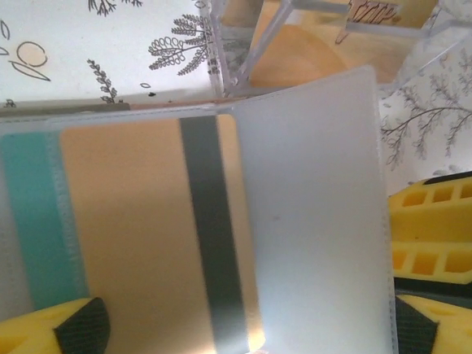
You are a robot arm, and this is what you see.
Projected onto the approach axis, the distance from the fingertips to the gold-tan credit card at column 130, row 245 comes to 0.4 inches.
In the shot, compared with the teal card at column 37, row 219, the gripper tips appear lower.
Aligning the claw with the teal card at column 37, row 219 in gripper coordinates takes 2.3 inches left and 1.1 inches up.
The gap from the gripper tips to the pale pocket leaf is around 1.4 inches.
